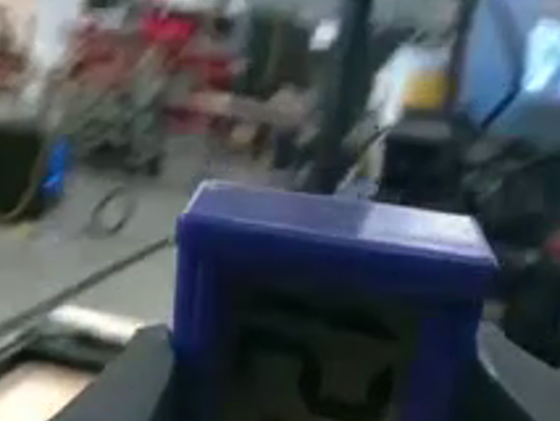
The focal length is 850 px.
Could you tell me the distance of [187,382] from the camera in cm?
9.1

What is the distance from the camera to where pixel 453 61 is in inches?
40.57

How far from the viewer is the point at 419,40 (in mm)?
1218

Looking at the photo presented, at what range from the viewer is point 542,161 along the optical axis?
1263 mm

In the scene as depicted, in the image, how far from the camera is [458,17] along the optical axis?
1022 millimetres

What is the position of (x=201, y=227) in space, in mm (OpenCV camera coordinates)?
(-8, 2, 86)

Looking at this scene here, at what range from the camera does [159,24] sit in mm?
5402

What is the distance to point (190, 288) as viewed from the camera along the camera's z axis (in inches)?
3.49

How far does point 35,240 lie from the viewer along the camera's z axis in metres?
4.431

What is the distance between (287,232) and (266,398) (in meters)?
0.019

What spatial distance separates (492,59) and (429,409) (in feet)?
3.368

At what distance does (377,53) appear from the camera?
1222mm

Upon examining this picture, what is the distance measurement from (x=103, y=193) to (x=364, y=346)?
222.14 inches

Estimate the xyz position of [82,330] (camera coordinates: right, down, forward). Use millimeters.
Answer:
(-203, 123, 865)

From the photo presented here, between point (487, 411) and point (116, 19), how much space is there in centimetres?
554.0

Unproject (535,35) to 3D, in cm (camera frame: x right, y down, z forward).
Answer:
(33.4, -23.0, 113.6)
